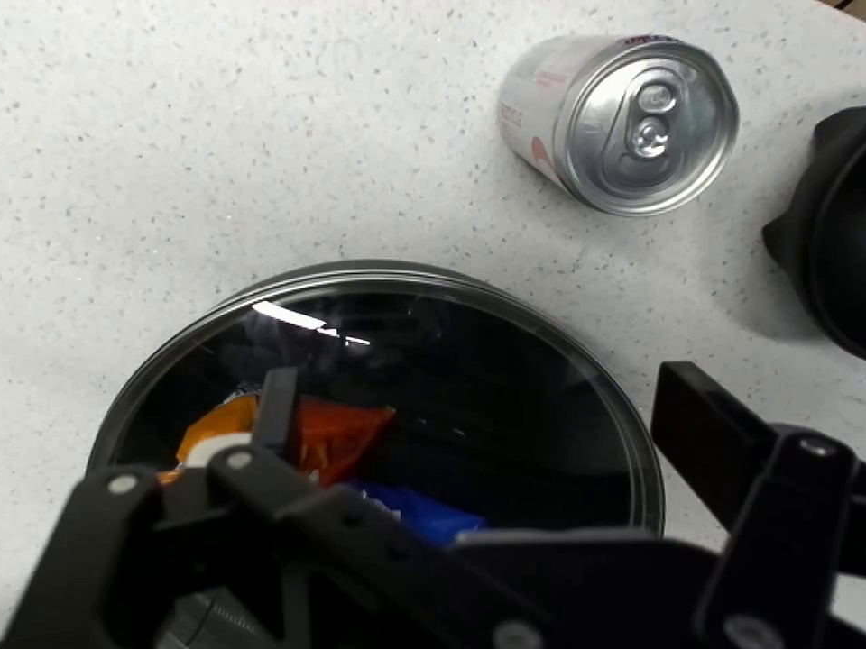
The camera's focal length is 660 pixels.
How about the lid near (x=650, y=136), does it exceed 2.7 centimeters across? Yes
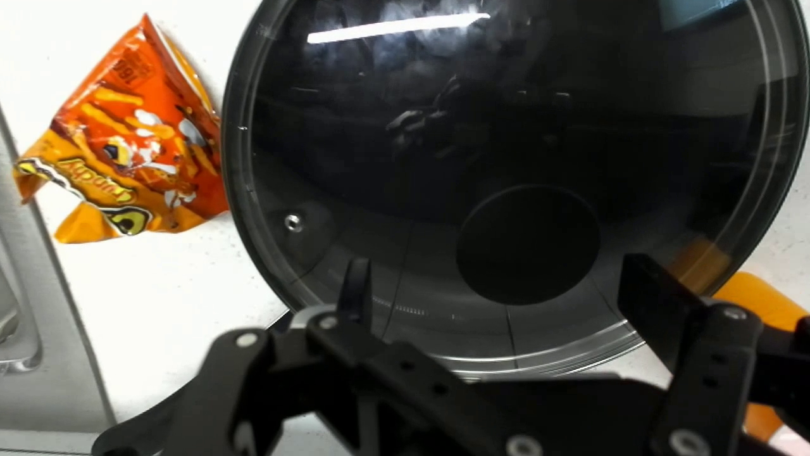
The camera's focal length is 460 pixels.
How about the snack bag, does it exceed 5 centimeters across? Yes
